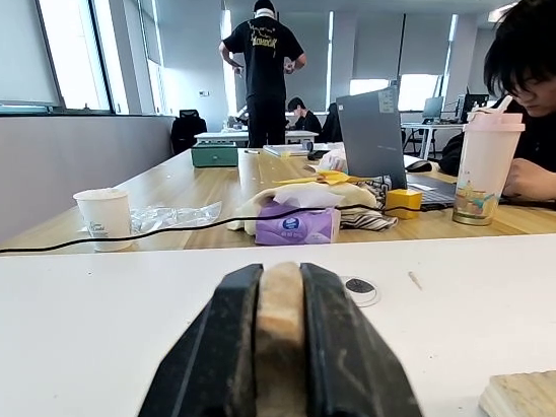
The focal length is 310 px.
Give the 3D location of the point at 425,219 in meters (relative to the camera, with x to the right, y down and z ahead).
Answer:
(0.222, 0.018, 0.469)

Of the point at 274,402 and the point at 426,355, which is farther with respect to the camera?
the point at 426,355

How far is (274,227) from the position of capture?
1.248ft

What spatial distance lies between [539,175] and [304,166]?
518 mm

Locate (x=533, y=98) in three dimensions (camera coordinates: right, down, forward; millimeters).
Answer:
(462, -197, 588)

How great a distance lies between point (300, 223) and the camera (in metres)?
0.380

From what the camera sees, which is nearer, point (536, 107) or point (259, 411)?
point (259, 411)

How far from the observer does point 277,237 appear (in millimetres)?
377

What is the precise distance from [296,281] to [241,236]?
0.335 m

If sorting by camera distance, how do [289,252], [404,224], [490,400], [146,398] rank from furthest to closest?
[404,224]
[289,252]
[490,400]
[146,398]

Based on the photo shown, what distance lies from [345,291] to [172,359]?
0.042m

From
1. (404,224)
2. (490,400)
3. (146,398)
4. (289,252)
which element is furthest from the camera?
(404,224)

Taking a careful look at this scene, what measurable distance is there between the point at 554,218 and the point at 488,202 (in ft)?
0.400

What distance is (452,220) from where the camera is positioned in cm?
46.2

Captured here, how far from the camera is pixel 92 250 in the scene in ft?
1.176

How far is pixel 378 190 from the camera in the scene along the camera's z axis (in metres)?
0.512

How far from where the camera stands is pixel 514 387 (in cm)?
13.9

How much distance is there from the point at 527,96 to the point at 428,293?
1.794 ft

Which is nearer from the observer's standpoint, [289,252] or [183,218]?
[289,252]

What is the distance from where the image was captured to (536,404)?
12.9 cm

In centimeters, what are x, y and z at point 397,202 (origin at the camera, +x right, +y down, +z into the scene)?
(18.5, -0.8, 48.5)

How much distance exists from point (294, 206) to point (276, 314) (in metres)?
0.357

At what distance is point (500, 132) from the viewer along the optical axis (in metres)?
0.423
